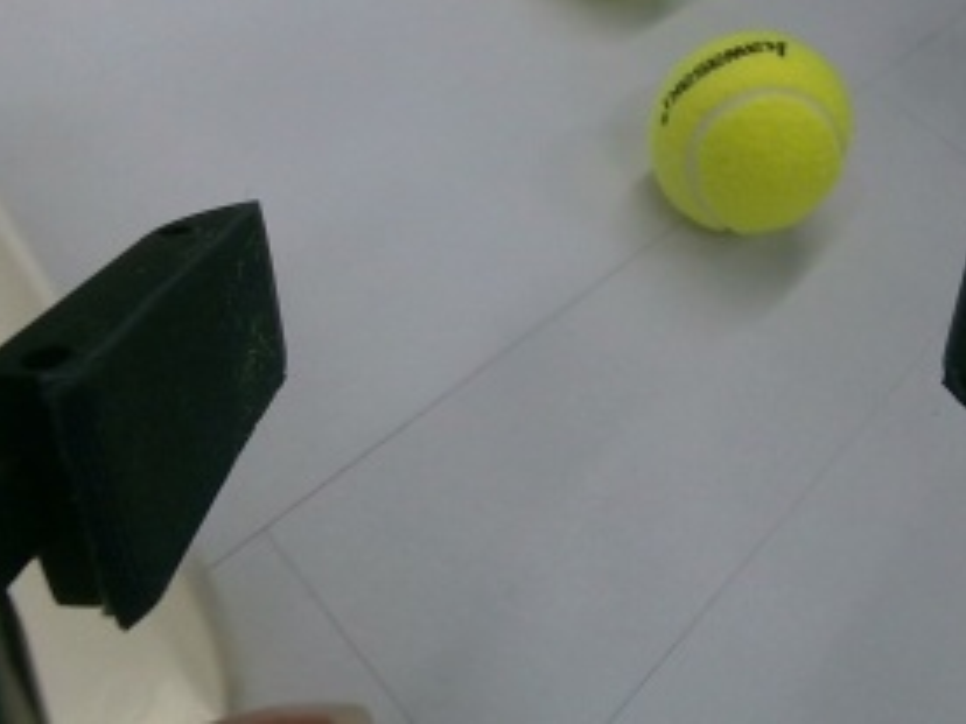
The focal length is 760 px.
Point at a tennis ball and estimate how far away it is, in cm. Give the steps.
Location: (750, 120)
Opposite edges: (652, 132), (852, 132)
Span in the image = 852 - 652 = 200 px
Actual span: about 6.3 cm
Depth = focal length * actual span / span in the image = 760 * 6.3 / 200 = 23.9 cm
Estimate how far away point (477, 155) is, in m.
0.277
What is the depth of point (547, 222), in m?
0.264
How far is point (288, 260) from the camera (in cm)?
23.8
